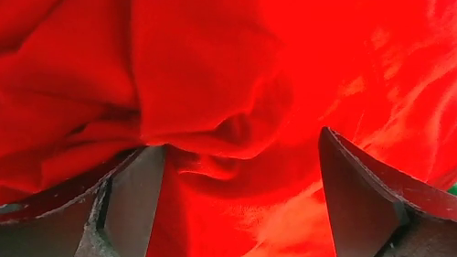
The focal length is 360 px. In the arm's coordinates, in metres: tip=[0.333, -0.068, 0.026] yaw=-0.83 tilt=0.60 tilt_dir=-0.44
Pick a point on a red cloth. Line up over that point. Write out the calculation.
Red cloth: pixel (217, 16)
Spot straight below the gripper: (238, 140)
Offset right in the image ≈ -0.001 m
Offset up in the image ≈ 0.051 m
Image right, in the arm's axes = (cos(yaw), sin(yaw)) = (cos(-0.83), sin(-0.83)) = (0.675, -0.738)
Image up, in the arm's axes = (-sin(yaw), cos(yaw)) = (0.738, 0.675)
Move = offset right * image right + offset up * image up = -0.001 * (0.675, -0.738) + 0.051 * (0.738, 0.675) = (0.037, 0.035) m
New position = tip + move = (0.333, -0.068) + (0.037, 0.035) = (0.370, -0.033) m
Distance to move = sqrt(0.037^2 + 0.035^2) = 0.051 m
Lined up already (within 0.02 m)? 0.051 >= 0.02, so no
